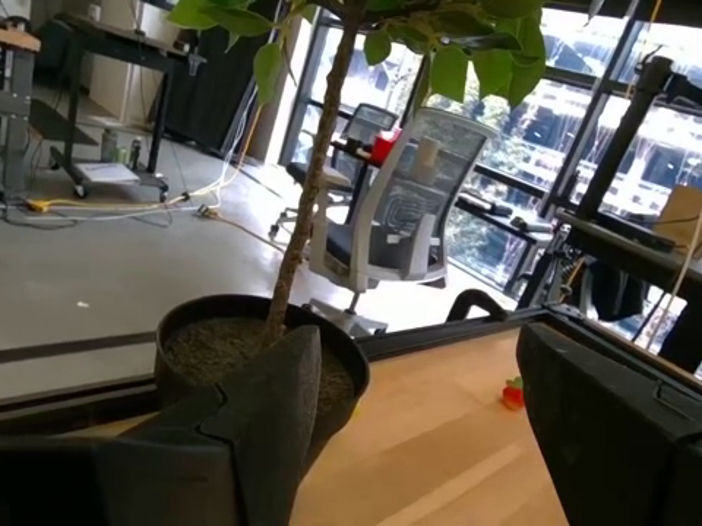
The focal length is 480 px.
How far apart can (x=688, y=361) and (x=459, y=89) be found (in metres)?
0.974

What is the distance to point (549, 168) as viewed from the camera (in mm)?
3409

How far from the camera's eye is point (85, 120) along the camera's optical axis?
353.7 centimetres

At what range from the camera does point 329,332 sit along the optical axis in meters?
0.314

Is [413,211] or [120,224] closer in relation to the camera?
[413,211]

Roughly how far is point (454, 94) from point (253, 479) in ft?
0.654

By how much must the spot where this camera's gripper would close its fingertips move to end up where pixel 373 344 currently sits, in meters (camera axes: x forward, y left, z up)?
(0.390, -0.008, -0.065)

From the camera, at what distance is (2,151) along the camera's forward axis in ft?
7.837

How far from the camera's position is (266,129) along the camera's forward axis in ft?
14.529

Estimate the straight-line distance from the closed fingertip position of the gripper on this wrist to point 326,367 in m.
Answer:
0.194

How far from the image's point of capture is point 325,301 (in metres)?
2.409

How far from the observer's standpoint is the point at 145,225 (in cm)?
268.4

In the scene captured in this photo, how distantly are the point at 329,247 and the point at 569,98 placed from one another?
2499 mm

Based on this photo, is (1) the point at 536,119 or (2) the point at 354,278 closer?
(2) the point at 354,278

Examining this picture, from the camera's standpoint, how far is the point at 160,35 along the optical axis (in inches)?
128.84

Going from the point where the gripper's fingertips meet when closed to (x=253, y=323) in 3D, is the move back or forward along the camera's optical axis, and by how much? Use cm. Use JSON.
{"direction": "forward", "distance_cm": 20.6}

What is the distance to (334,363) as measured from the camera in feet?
0.980

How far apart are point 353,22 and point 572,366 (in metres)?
0.207

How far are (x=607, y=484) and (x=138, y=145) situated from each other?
3.663 meters

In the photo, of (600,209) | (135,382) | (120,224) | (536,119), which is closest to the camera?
(135,382)

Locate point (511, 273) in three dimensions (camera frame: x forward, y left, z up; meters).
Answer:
(3.344, -1.151, -0.079)

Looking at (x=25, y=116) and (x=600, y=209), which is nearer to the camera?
(x=600, y=209)

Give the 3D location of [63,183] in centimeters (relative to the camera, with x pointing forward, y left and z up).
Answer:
(284.5, 167.6, 46.5)

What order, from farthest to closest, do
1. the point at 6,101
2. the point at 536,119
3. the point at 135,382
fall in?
1. the point at 536,119
2. the point at 6,101
3. the point at 135,382

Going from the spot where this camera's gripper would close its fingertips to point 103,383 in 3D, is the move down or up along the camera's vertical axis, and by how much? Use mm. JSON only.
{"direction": "down", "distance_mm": 57}

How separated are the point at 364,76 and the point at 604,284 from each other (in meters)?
2.345

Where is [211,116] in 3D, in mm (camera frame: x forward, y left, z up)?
(4233, 1221, 1290)
